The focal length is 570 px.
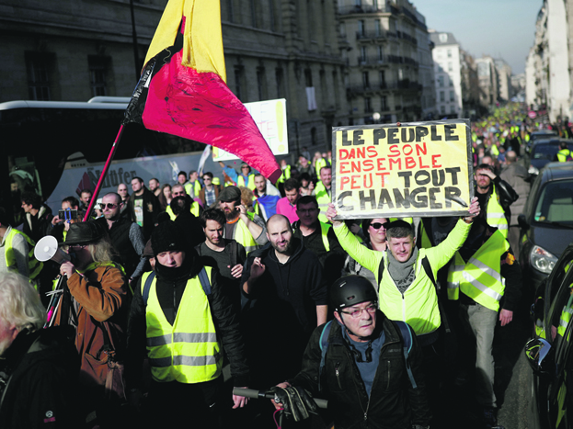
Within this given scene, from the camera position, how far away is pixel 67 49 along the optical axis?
766 inches

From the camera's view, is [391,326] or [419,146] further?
[419,146]

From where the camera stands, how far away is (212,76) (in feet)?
17.3

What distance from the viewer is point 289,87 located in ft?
118

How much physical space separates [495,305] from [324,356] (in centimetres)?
223

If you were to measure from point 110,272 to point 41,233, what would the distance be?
4740 mm

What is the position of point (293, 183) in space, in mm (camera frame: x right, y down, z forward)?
(94, -397, 7296)

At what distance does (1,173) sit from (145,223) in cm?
309

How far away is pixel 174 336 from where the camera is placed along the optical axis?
3.61 metres

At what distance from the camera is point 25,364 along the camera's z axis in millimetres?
2530

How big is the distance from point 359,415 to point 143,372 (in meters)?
3.48

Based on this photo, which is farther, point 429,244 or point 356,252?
point 429,244

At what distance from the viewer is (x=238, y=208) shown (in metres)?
6.06

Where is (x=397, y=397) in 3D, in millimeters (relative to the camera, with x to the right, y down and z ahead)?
(585, 961, 3014)

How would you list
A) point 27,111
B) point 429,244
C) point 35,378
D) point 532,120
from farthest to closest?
1. point 532,120
2. point 27,111
3. point 429,244
4. point 35,378

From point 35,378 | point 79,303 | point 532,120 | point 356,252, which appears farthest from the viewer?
point 532,120

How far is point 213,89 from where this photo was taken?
17.2 feet

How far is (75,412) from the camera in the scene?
260 centimetres

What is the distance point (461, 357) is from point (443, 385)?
648mm

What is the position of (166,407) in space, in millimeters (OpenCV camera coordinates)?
(-768, 1232, 3668)

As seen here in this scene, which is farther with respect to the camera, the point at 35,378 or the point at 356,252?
the point at 356,252

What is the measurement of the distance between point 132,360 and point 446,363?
2471 millimetres

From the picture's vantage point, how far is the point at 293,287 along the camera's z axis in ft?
15.0
